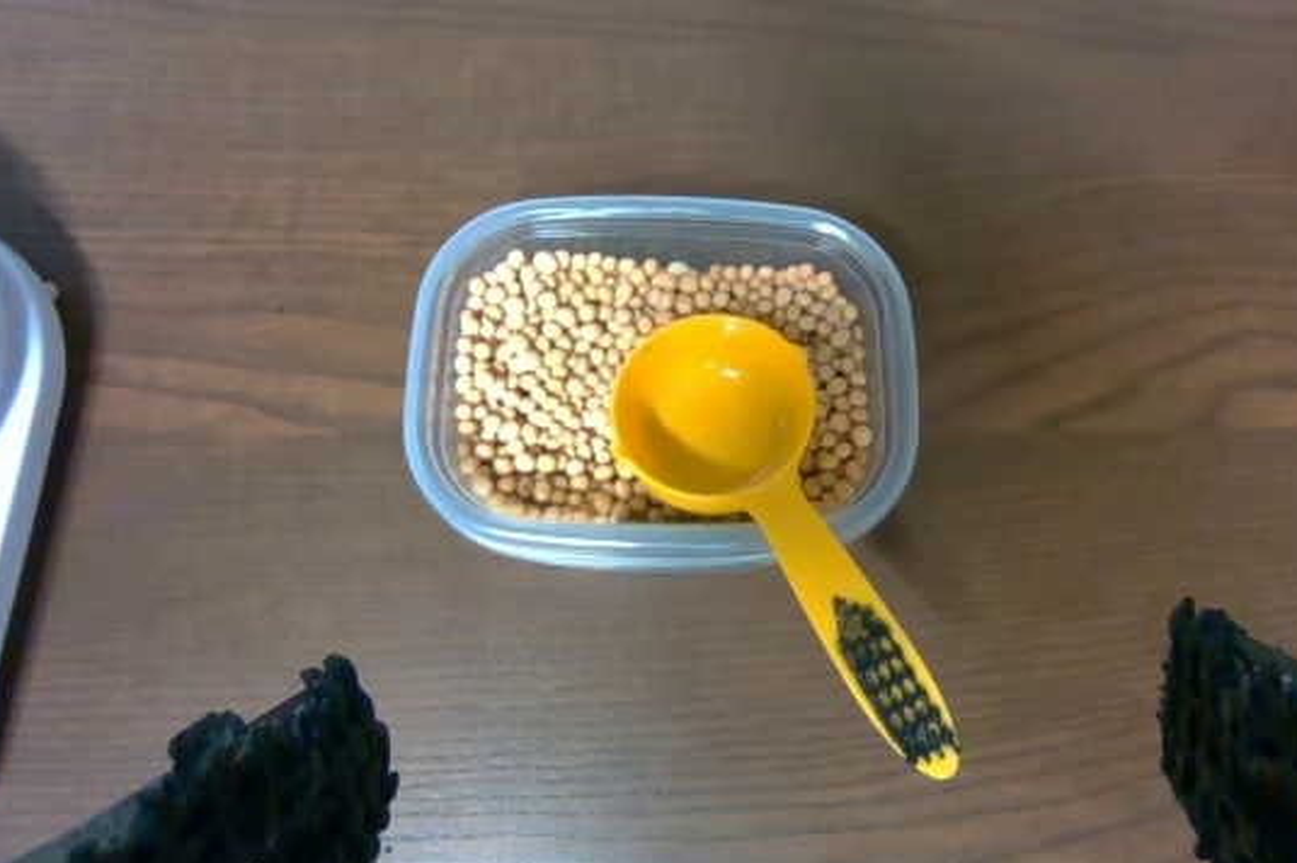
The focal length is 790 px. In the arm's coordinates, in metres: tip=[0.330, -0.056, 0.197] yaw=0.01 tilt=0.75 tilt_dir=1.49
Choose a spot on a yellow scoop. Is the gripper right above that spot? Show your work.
Yellow scoop: pixel (713, 386)
Going straight down, the gripper lands at: (696, 698)
Gap right in the image ≈ 0.002 m
Gap up in the image ≈ 0.102 m
Image right, in the arm's axes = (cos(yaw), sin(yaw)) = (cos(0.01), sin(0.01)) = (1.000, 0.010)
Image up, in the arm's axes = (-sin(yaw), cos(yaw)) = (-0.010, 1.000)
Move = gap right * image right + gap up * image up = 0.002 * (1.000, 0.010) + 0.102 * (-0.010, 1.000) = (0.001, 0.102) m
Target = tip + move = (0.330, -0.056) + (0.001, 0.102) = (0.331, 0.046) m
Distance to move = sqrt(0.001^2 + 0.102^2) = 0.102 m
Lined up (within 0.02 m)? 0.102 >= 0.02, so no
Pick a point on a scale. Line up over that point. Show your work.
Scale: pixel (18, 343)
Going straight down, the gripper lands at: (696, 698)
Gap right in the image ≈ -0.248 m
Gap up in the image ≈ 0.119 m
Image right, in the arm's axes = (cos(yaw), sin(yaw)) = (cos(0.01), sin(0.01)) = (1.000, 0.010)
Image up, in the arm's axes = (-sin(yaw), cos(yaw)) = (-0.010, 1.000)
Move = gap right * image right + gap up * image up = -0.248 * (1.000, 0.010) + 0.119 * (-0.010, 1.000) = (-0.249, 0.117) m
Target = tip + move = (0.330, -0.056) + (-0.249, 0.117) = (0.081, 0.061) m
Distance to move = sqrt((-0.249)^2 + 0.117^2) = 0.275 m
Lined up already (within 0.02 m)? 0.275 >= 0.02, so no
